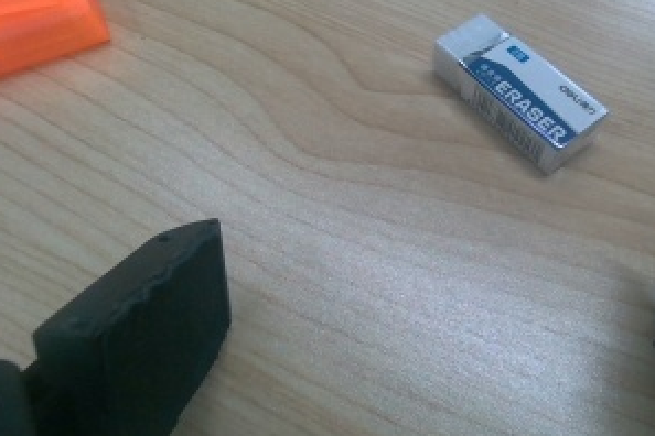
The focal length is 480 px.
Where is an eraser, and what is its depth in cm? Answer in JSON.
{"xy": [537, 106], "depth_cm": 11.1}
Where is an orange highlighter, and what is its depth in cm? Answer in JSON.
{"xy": [20, 16], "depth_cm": 12.3}
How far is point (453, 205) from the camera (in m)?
0.112
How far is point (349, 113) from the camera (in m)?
0.124
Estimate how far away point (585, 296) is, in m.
0.102
